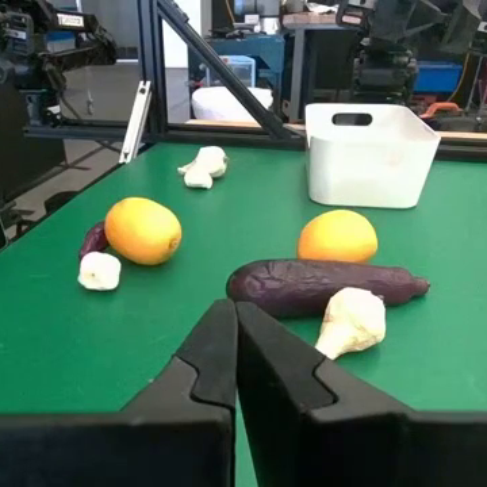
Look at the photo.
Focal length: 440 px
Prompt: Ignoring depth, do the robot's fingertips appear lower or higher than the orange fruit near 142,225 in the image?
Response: lower

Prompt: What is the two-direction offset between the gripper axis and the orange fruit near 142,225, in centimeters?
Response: left by 5.5 cm and down by 6.2 cm

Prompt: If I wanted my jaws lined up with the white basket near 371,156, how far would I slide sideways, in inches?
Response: right by 7.2 in

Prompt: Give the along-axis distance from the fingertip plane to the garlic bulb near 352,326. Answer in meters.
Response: approximately 0.151 m

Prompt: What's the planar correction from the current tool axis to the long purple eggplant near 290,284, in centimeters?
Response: right by 5.9 cm and down by 8.3 cm

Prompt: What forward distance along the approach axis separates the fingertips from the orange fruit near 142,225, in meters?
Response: approximately 0.266 m

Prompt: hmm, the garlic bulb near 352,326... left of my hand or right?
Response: right

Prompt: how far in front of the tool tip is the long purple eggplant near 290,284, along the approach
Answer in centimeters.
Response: approximately 19.1 cm

